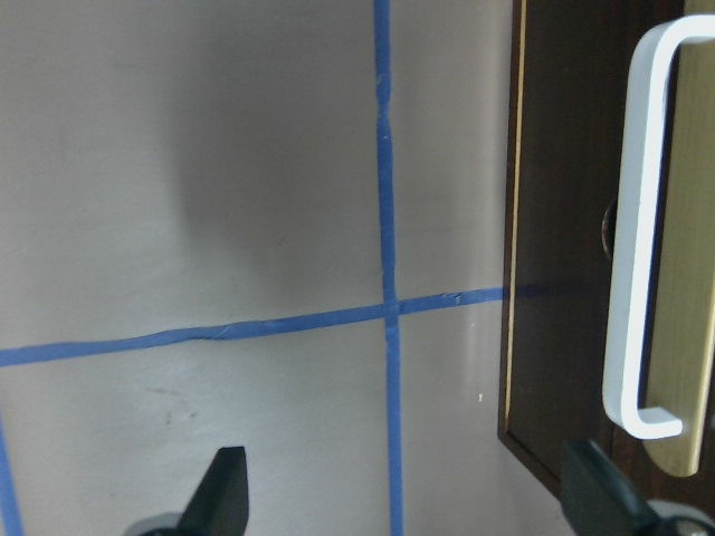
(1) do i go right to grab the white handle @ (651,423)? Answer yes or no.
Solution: yes
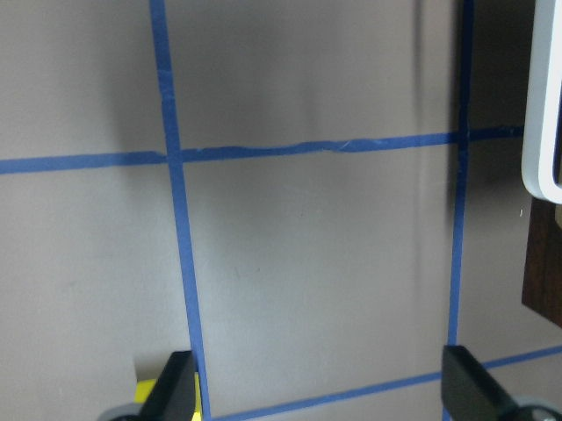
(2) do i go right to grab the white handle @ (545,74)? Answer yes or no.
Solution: yes
